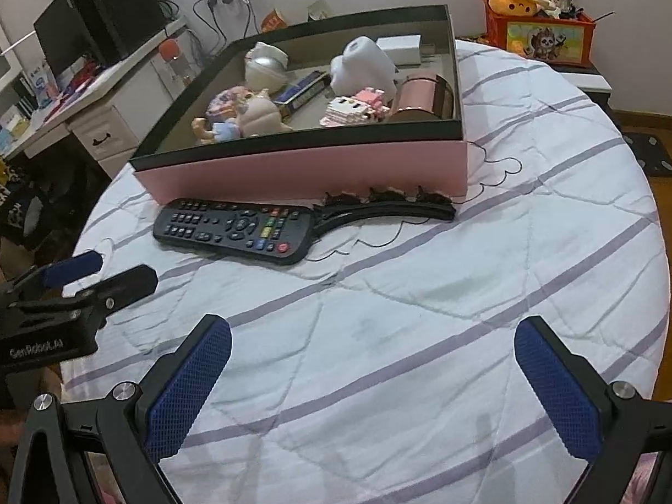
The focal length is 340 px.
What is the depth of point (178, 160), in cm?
23.1
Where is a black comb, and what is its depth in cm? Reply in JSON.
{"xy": [388, 206], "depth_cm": 21.5}
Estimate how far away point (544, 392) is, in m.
0.082
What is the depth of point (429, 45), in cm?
34.3
